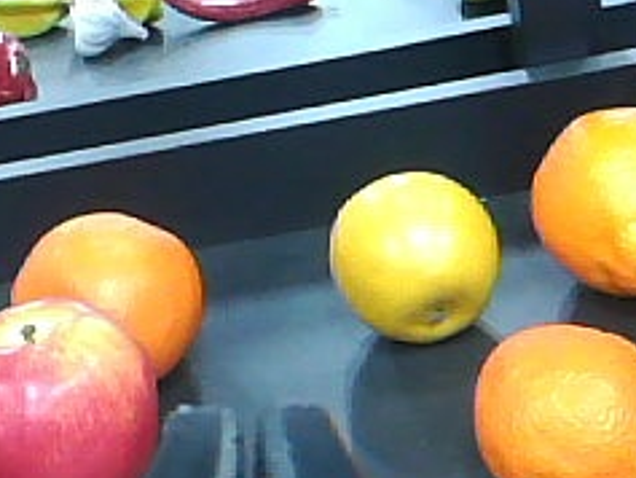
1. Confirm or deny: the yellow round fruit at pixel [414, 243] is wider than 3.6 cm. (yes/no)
yes
